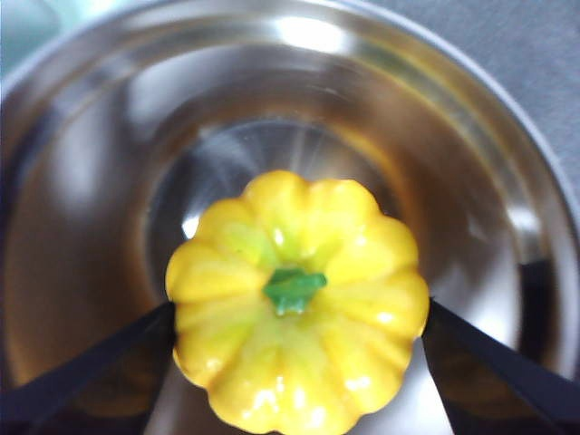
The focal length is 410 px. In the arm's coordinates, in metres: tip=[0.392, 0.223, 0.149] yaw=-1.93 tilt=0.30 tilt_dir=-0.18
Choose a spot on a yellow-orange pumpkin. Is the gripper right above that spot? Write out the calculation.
Yellow-orange pumpkin: at (294, 299)
Where the gripper would land: (300, 314)
Offset right in the image ≈ -0.001 m
Offset up in the image ≈ 0.012 m
Image right, in the arm's axes = (cos(yaw), sin(yaw)) = (cos(-1.93), sin(-1.93)) = (-0.352, -0.936)
Image up, in the arm's axes = (-sin(yaw), cos(yaw)) = (0.936, -0.352)
Move = offset right * image right + offset up * image up = -0.001 * (-0.352, -0.936) + 0.012 * (0.936, -0.352) = (0.012, -0.003) m
Goal = tip + move = (0.392, 0.223) + (0.012, -0.003) = (0.404, 0.220) m
Length of the move = sqrt(0.012^2 + (-0.003)^2) = 0.012 m
Lined up (within 0.02 m)? 0.012 < 0.02, so yes
